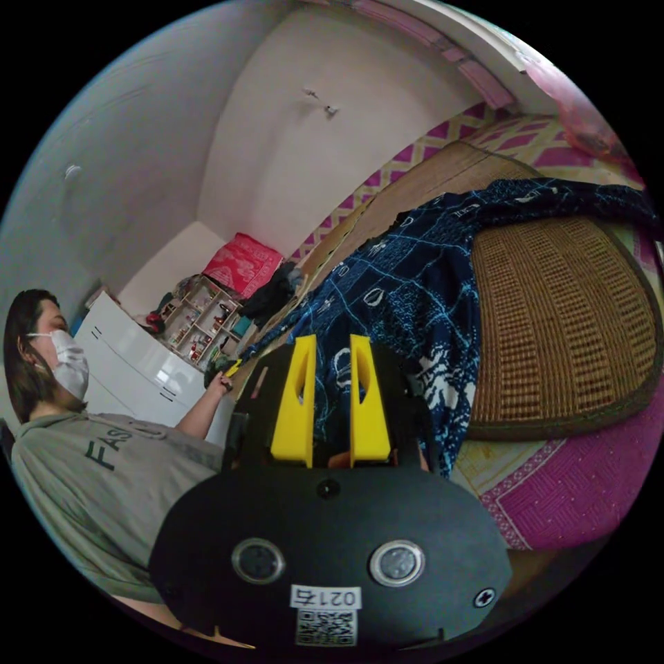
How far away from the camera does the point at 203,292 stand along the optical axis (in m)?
3.32

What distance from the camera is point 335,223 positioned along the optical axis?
8.370 ft

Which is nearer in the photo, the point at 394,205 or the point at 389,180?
the point at 394,205

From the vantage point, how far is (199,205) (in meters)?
3.07

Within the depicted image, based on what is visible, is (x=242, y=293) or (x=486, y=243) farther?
(x=242, y=293)

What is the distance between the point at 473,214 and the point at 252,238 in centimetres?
405.5

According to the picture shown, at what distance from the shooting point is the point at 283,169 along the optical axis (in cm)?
206.9

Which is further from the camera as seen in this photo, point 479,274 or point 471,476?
point 479,274

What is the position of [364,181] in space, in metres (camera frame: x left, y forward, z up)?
(-0.422, 1.881, 1.859)

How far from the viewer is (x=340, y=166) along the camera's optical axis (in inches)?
71.38

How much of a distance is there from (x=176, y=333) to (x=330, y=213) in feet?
11.02

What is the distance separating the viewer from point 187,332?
3.04 meters

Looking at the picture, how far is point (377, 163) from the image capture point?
1.62 m

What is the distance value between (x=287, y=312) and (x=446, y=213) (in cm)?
89.5

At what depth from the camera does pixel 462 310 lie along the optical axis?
0.836 ft

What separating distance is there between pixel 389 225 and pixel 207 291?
3745 millimetres

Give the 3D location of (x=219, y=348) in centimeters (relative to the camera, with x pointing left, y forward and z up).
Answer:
(204.9, 331.3, -22.5)

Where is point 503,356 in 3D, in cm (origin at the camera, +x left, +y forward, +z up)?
(-21.4, 18.1, -2.4)

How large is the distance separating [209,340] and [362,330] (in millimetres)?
3623

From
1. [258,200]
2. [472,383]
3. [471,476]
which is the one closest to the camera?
[471,476]

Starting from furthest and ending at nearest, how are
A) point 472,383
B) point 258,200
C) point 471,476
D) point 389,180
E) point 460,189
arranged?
point 258,200 → point 389,180 → point 460,189 → point 472,383 → point 471,476

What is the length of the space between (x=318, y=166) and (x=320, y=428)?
9.171 feet

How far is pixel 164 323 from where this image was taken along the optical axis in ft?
9.01
